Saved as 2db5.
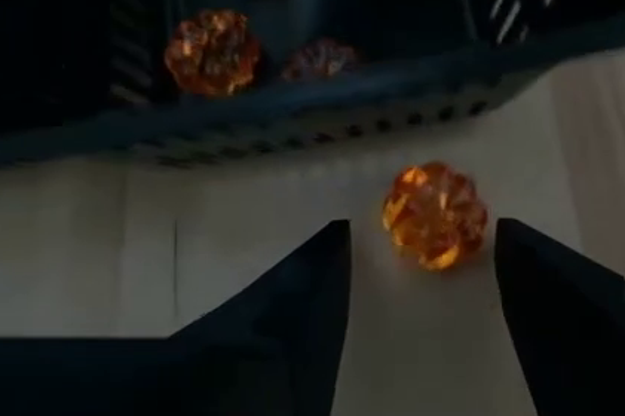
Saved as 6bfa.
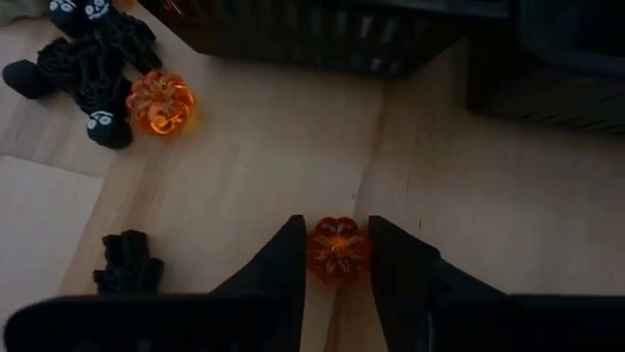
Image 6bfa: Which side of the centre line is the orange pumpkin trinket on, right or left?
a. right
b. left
b
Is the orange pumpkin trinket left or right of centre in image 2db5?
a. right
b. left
a
